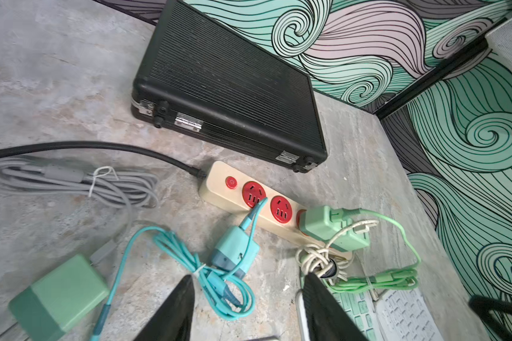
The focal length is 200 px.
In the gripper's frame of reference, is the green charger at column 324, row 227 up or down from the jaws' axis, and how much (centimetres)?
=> Down: 9.0 centimeters
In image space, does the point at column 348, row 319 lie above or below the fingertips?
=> Below
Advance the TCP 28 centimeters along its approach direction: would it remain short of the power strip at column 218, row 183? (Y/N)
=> N
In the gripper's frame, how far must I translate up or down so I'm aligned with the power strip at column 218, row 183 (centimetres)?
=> Down: 4.6 centimeters
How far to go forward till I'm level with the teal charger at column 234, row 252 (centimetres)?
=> Approximately 9.6 centimeters
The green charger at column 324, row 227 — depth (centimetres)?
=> Approximately 24.9 centimeters
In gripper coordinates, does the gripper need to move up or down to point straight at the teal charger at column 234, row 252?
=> Down
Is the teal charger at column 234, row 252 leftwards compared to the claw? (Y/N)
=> Y
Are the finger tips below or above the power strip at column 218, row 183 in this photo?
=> Below
